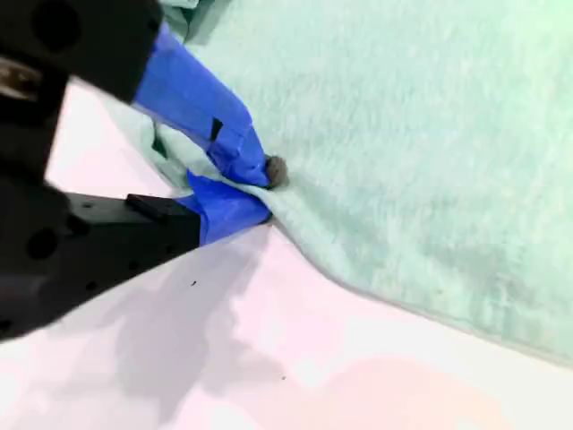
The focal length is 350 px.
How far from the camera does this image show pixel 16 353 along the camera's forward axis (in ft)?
0.52

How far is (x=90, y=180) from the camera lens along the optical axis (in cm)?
17.6

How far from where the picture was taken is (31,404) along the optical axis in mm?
146
